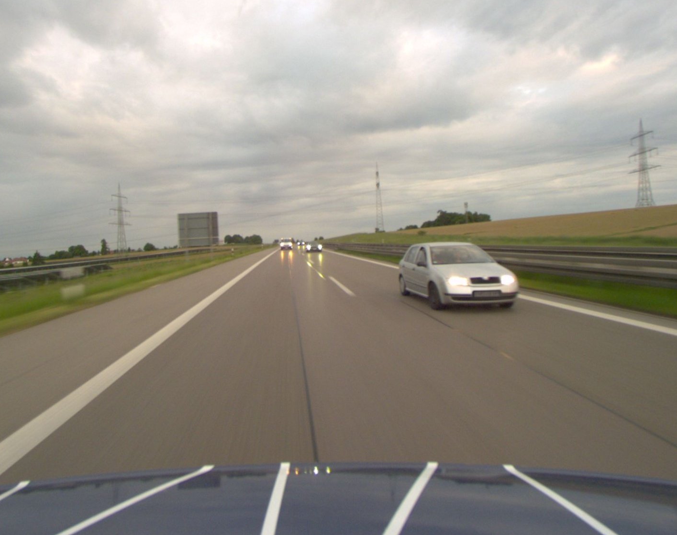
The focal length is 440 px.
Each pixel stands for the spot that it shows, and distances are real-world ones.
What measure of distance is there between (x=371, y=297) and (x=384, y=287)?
8.41 ft

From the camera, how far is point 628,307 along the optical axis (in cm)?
952

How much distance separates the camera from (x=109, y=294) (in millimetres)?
13966

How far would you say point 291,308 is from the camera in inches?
420

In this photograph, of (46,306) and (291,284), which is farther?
(291,284)

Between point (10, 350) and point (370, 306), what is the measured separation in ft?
24.7

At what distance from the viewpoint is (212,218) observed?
137 feet

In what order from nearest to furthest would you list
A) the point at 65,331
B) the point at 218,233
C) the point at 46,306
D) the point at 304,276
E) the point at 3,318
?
the point at 65,331, the point at 3,318, the point at 46,306, the point at 304,276, the point at 218,233

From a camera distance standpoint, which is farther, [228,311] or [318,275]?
[318,275]

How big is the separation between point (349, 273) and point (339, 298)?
902 centimetres

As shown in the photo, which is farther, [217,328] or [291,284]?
[291,284]

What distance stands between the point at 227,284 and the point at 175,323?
8034mm

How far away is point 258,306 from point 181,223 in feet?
111

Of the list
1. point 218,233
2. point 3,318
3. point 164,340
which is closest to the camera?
point 164,340

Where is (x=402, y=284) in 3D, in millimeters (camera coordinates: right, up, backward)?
(1662, -474, -12427)

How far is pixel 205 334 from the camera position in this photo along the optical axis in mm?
7895

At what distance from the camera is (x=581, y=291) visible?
12.3 metres

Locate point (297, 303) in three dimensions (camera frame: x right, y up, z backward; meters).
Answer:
(-1.17, -0.94, -11.63)

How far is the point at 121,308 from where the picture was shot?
36.1 ft

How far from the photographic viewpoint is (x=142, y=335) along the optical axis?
7692 millimetres

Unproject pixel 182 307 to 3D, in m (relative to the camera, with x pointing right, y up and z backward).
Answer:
(-4.18, -1.06, -11.15)

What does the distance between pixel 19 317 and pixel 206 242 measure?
31.8 metres

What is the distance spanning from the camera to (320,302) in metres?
11.8
